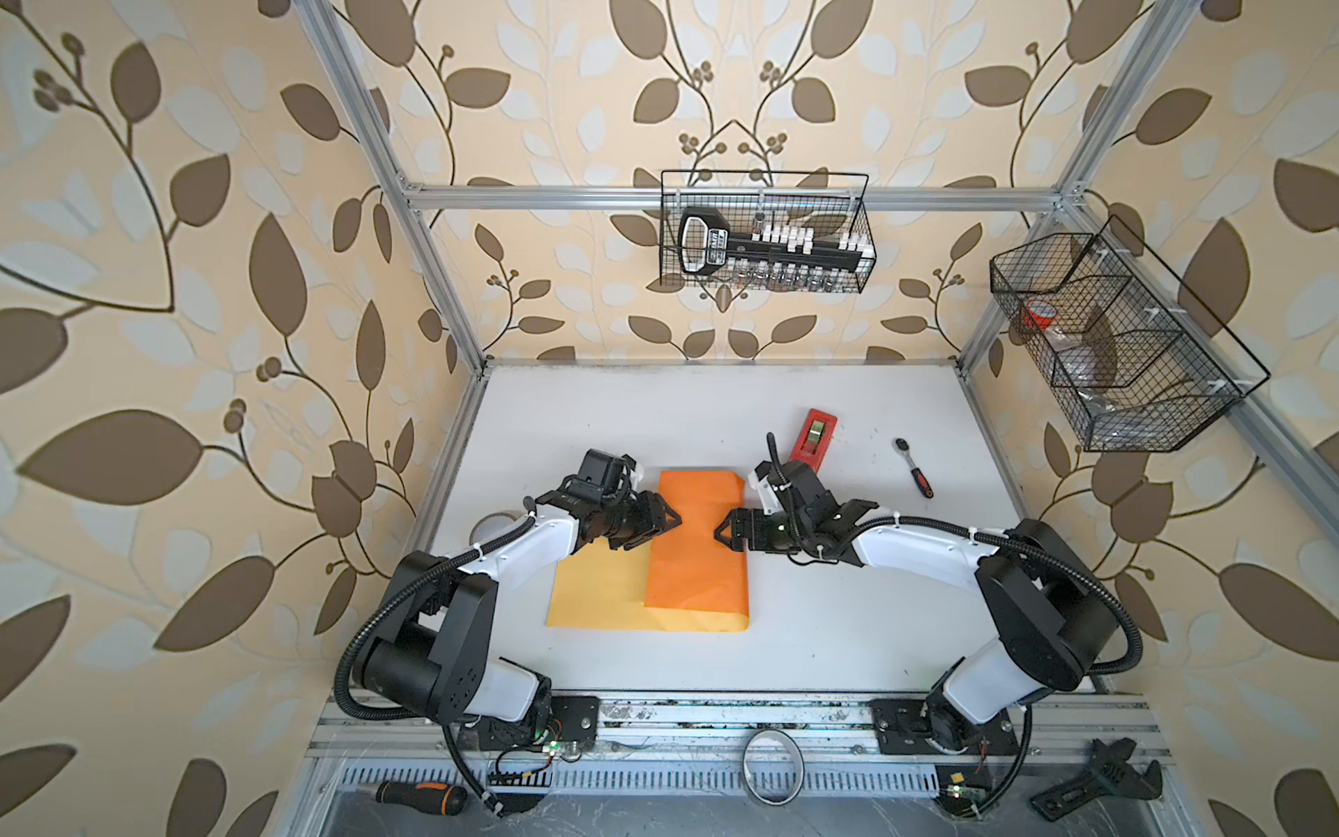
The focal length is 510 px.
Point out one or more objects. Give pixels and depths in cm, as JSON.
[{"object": "ratchet wrench red handle", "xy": [900, 444], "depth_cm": 106.3}]
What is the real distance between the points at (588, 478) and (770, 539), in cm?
29.5
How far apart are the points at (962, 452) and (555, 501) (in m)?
0.840
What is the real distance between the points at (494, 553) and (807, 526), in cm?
40.4
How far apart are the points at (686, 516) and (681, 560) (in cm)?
7.5
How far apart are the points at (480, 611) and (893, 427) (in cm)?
91.9
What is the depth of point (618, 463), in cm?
74.0
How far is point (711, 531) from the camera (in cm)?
87.2
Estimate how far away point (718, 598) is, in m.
0.814
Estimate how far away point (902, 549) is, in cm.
57.3
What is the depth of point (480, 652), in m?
0.460
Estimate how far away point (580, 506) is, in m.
0.667
